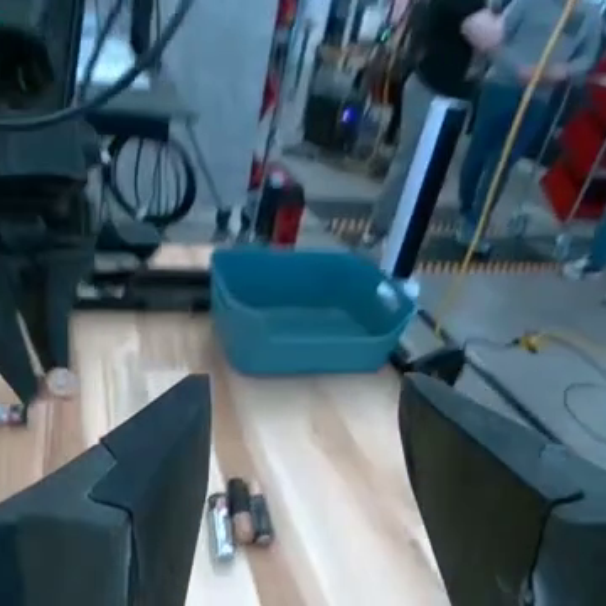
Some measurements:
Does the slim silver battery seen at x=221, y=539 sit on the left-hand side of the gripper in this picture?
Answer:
yes
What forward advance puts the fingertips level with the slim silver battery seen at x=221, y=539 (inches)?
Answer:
Something like 7.4 in.
